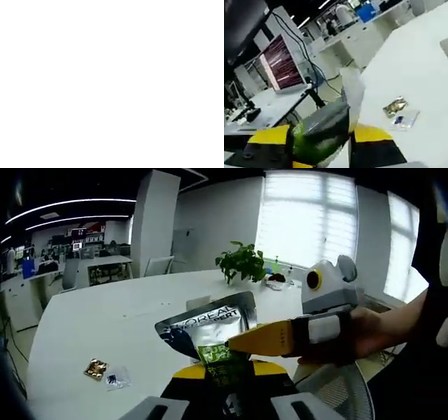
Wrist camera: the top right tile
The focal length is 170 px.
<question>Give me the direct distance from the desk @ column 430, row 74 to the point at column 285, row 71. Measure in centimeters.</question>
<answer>Around 58.0 centimeters.</answer>
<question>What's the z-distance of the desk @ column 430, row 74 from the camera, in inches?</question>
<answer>Roughly 18.3 inches.</answer>
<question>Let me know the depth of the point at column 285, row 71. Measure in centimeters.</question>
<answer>Roughly 75.3 centimeters.</answer>
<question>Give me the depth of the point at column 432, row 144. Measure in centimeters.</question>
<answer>The depth is 27.5 centimeters.</answer>
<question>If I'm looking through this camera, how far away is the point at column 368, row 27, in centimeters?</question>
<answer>Roughly 270.8 centimeters.</answer>
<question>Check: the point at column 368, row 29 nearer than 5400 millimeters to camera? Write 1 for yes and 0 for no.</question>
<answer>1</answer>
